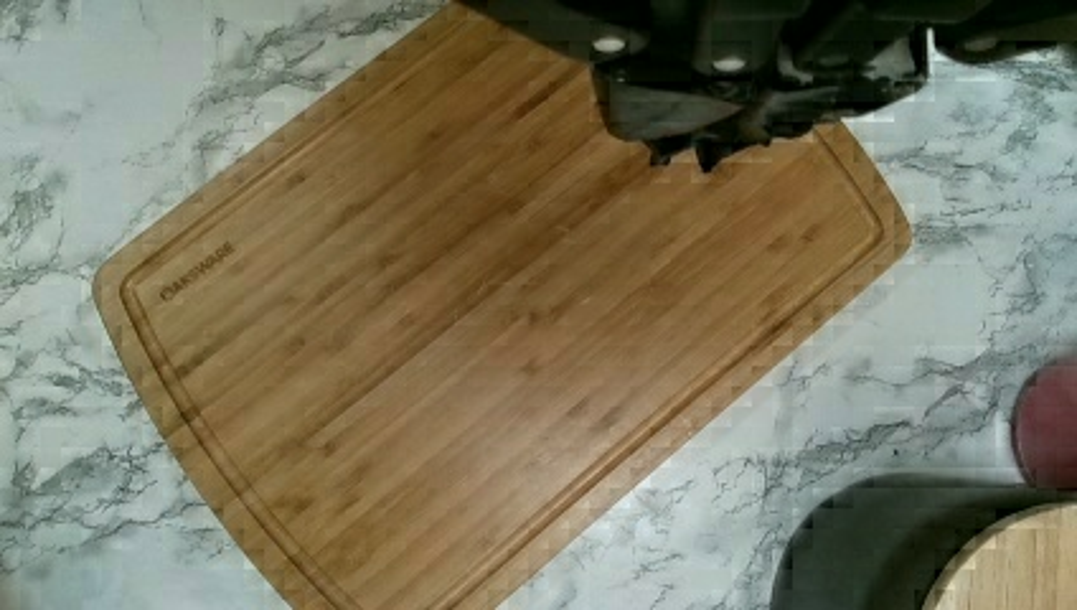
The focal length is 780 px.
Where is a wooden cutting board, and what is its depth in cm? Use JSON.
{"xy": [483, 344], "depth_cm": 44.8}
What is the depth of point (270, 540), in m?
0.432
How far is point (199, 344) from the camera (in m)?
0.453
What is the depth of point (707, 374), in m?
0.444
